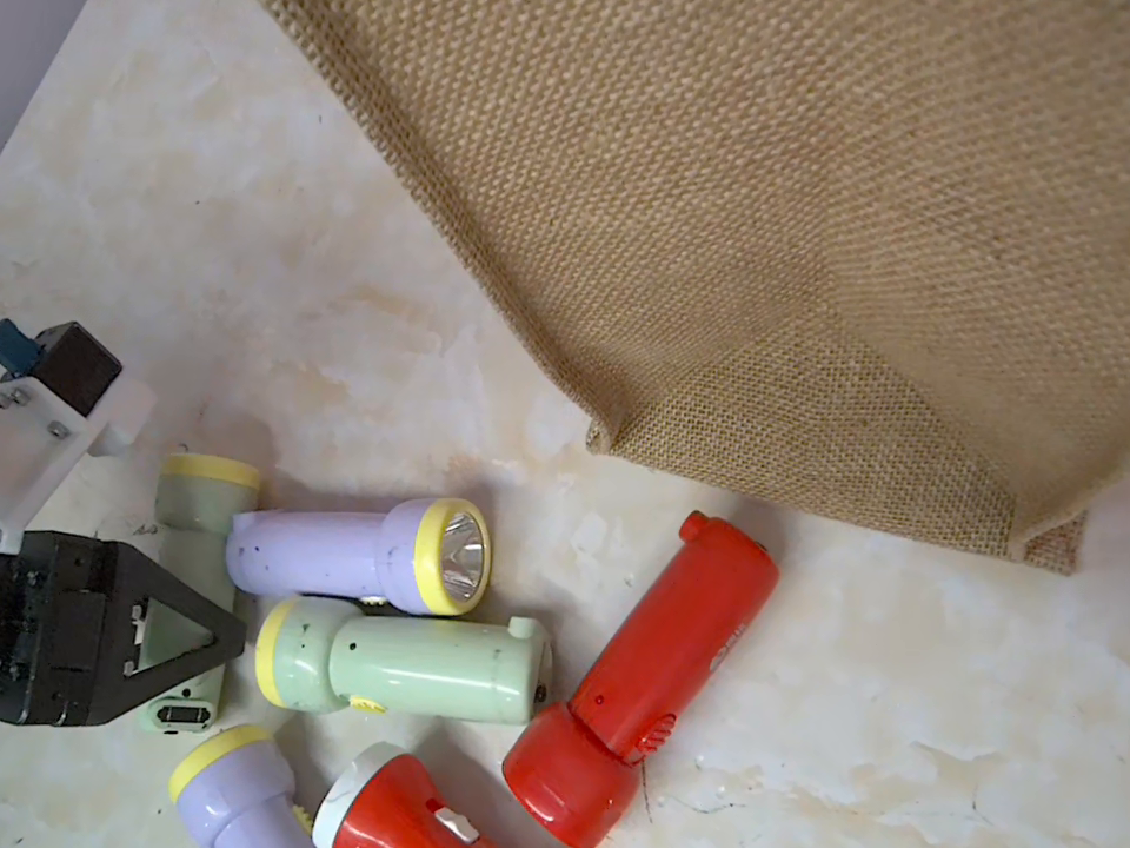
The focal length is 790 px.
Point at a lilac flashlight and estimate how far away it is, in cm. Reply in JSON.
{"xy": [407, 555], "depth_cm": 31.7}
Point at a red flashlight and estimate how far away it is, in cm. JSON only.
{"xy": [392, 835], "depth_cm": 29.6}
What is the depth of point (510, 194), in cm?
19.6
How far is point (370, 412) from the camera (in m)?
0.395
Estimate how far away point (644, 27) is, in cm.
14.4
